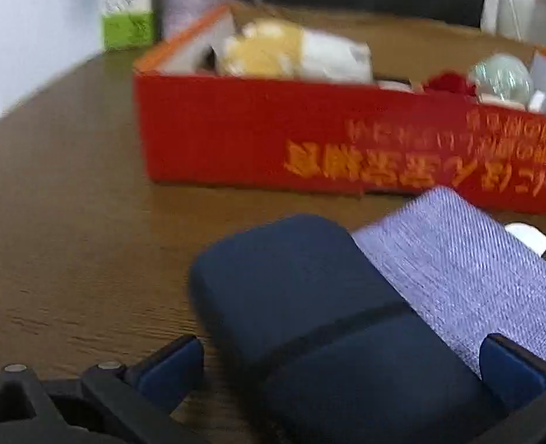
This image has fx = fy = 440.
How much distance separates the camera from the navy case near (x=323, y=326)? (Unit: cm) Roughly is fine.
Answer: Approx. 14 centimeters.
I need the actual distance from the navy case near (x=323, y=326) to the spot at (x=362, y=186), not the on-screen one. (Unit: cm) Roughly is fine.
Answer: Approx. 12 centimeters.
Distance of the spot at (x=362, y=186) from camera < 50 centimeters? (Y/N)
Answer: Y.
